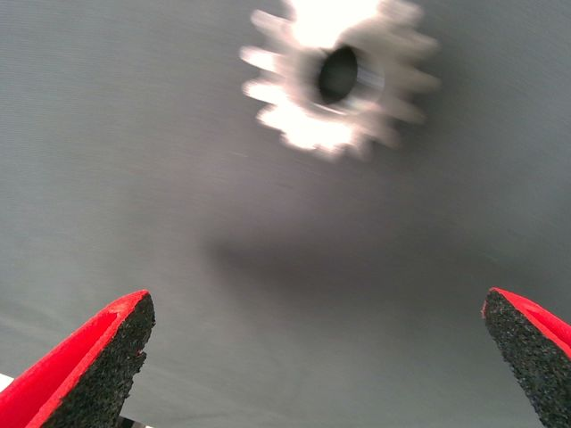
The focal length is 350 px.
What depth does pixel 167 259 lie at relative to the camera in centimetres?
14.8

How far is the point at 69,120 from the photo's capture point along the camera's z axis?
0.395ft

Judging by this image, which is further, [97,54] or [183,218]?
[183,218]

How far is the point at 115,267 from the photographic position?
0.503 feet

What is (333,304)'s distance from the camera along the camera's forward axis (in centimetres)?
15.0

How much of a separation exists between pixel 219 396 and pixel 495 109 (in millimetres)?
189

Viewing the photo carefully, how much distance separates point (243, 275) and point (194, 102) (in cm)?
7.3

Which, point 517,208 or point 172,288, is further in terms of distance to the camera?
point 172,288

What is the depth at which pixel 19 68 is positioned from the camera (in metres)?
0.113

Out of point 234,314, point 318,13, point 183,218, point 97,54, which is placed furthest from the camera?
point 234,314

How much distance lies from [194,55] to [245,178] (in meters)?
0.043

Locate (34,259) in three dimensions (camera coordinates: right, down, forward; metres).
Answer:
(-0.116, 0.018, 0.156)

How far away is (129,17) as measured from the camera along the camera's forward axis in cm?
10.2

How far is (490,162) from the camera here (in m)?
0.112

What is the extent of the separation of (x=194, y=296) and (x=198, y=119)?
0.266ft

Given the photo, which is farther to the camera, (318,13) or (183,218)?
(183,218)

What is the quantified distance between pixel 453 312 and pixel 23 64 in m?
0.185

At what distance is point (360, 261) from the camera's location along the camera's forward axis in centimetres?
13.8

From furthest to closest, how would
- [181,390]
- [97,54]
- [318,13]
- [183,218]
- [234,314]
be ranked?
[181,390] → [234,314] → [183,218] → [97,54] → [318,13]

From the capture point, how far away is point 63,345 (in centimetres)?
7.1

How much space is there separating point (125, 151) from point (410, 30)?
0.101 meters

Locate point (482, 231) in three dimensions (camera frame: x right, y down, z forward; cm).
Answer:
(7.2, 0.4, 12.5)

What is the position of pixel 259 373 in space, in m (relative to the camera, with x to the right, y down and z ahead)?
(-0.014, 0.080, 0.179)
